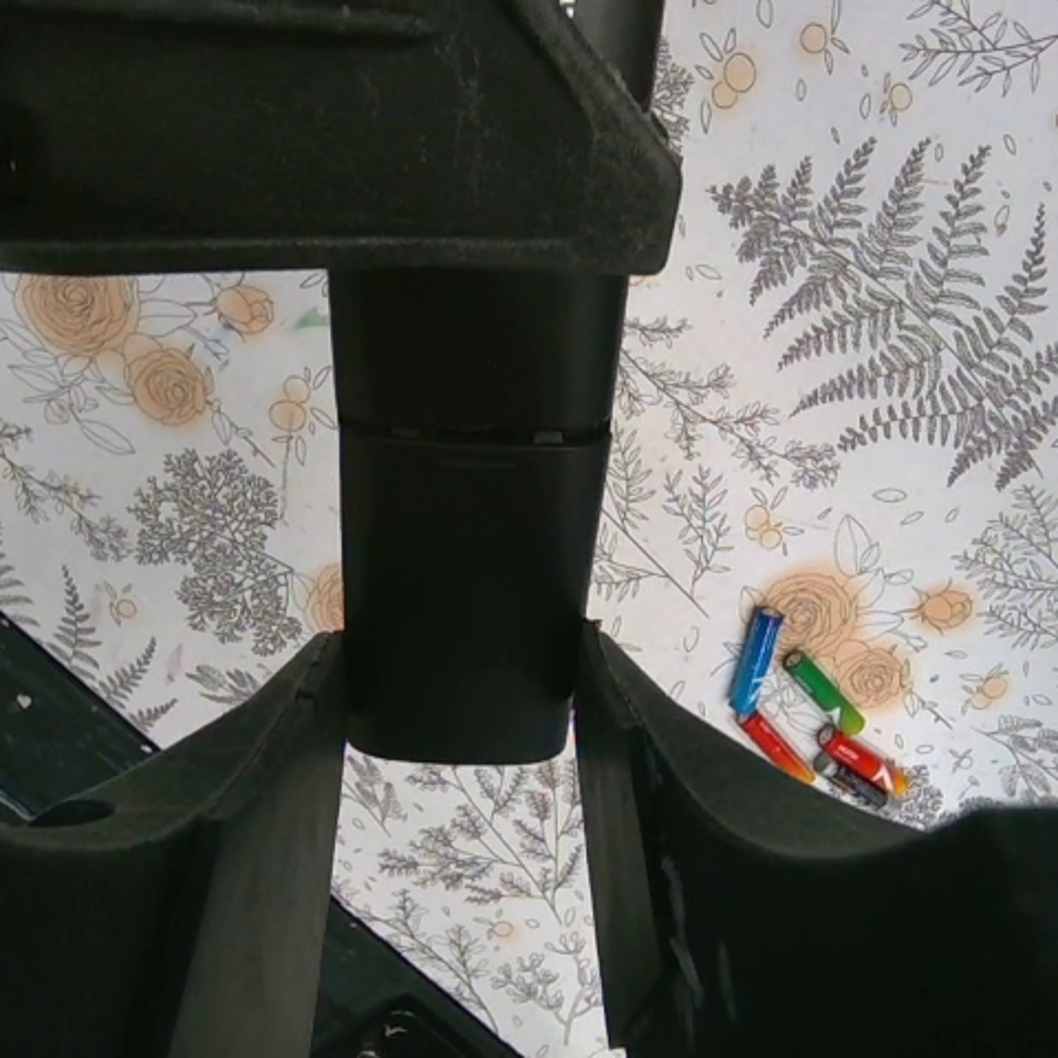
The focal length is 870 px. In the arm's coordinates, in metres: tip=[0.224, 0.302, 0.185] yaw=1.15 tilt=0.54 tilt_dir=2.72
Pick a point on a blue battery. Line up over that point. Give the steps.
Blue battery: pixel (763, 633)
Going straight down, the gripper lands at: (464, 650)
Error right in the image ≈ 0.112 m
Error up in the image ≈ -0.075 m
Image right, in the arm's axes = (cos(yaw), sin(yaw)) = (cos(1.15), sin(1.15)) = (0.408, 0.913)
Image up, in the arm's axes = (-sin(yaw), cos(yaw)) = (-0.913, 0.408)
Move = error right × image right + error up × image up = 0.112 × (0.408, 0.913) + (-0.075) × (-0.913, 0.408) = (0.114, 0.072) m
Target = tip + move = (0.224, 0.302) + (0.114, 0.072) = (0.338, 0.374) m
Length of the move = √(0.114² + 0.072²) = 0.135 m
Already lined up (within 0.02 m)? 0.135 ≥ 0.02, so no
